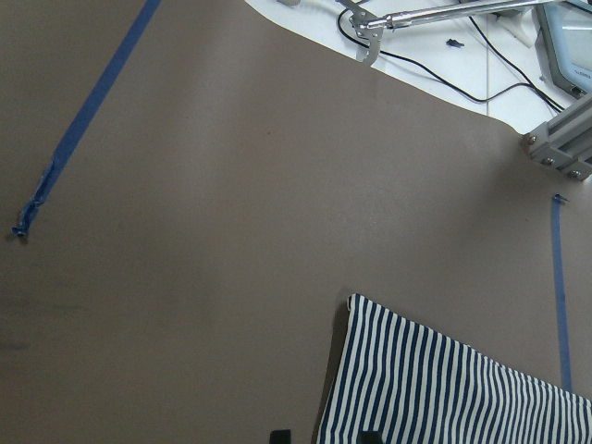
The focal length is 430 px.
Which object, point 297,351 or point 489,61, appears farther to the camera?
point 489,61

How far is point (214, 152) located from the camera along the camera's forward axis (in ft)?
1.022

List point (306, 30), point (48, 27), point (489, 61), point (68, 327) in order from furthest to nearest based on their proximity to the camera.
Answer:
point (489, 61), point (306, 30), point (48, 27), point (68, 327)

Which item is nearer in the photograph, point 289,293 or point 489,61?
point 289,293

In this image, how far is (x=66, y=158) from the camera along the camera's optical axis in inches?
10.80

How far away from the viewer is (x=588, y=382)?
1.121ft

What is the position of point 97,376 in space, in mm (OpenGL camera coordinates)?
(-108, -83, -233)

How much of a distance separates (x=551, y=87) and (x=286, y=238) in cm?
59.6

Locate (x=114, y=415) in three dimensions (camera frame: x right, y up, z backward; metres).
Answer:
(-0.097, -0.102, -0.229)

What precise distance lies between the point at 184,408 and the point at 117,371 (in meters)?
0.043

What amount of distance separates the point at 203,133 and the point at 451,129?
0.762ft

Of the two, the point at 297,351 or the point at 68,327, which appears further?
the point at 297,351

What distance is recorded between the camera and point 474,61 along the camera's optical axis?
25.12 inches

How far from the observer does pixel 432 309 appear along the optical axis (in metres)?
0.321

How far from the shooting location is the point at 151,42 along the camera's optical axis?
1.087ft

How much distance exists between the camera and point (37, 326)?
23.3 centimetres

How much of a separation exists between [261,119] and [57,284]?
183mm

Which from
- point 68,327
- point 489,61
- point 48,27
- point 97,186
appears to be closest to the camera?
point 68,327

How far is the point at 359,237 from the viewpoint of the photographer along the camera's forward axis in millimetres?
324

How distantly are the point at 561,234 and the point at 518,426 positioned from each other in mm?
185

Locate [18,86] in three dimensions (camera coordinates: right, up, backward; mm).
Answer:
(-184, 91, -283)

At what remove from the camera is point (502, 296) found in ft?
1.137
